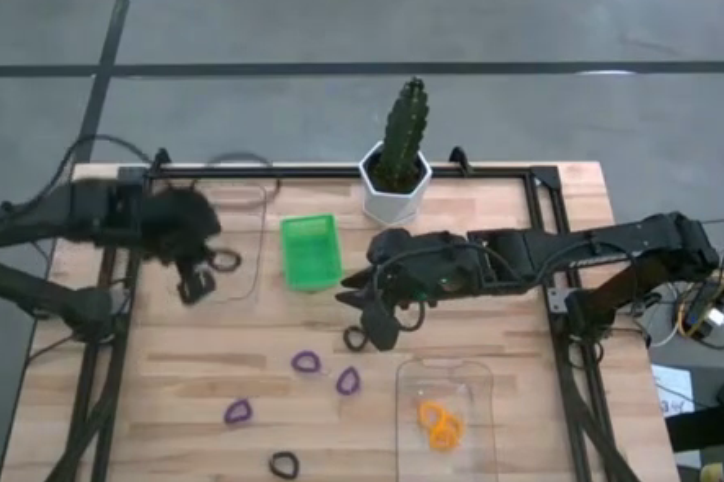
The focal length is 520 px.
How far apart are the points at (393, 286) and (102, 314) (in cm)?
53.7
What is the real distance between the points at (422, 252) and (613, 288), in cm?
40.9
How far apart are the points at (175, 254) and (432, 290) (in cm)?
36.5
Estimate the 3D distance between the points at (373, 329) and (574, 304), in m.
0.45
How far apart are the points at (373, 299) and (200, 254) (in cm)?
27.7
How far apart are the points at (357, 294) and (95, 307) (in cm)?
48.1
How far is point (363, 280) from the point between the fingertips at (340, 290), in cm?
3.7
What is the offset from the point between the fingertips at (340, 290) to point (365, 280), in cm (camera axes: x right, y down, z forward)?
3.6, -1.5, -0.8
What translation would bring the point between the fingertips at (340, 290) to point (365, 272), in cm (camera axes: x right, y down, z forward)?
3.5, -2.7, -1.4
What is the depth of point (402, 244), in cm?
69.3
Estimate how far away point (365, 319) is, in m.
0.66
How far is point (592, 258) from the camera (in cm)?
62.6
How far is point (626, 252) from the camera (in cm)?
62.4
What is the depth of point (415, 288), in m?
0.69
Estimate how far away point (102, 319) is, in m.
0.91
